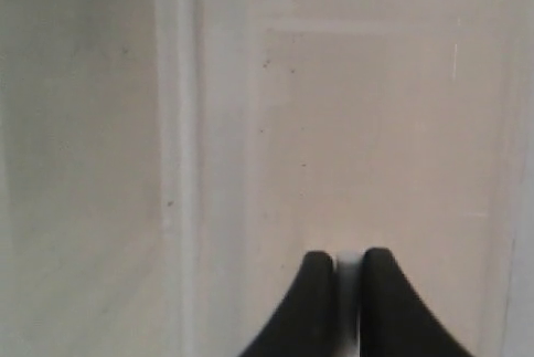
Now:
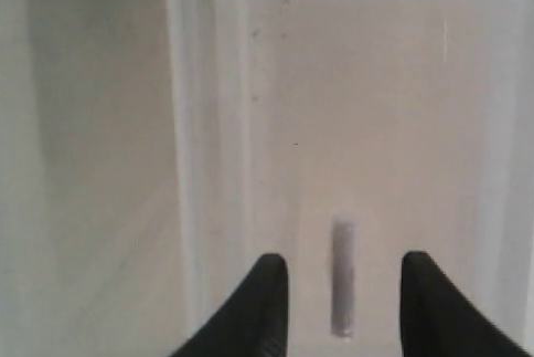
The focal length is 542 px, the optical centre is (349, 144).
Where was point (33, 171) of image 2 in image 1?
out of view
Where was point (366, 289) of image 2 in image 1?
hidden
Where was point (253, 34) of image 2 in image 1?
[247, 55]
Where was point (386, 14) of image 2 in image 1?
[407, 36]
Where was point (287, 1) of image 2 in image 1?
[289, 17]
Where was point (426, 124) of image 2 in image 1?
[451, 168]
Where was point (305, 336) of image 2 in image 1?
out of view
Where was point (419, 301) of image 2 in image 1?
on the gripper
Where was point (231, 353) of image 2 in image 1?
on the gripper
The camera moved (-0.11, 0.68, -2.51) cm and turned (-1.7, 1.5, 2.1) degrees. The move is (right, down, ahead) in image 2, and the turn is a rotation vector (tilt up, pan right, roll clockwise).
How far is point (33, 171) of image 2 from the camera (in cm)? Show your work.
Same point in image 1: out of view, so can't triangulate
Depth ≈ 14.7 cm
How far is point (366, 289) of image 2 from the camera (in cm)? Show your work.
Same point in image 1: hidden, so can't triangulate
Depth ≈ 16.5 cm
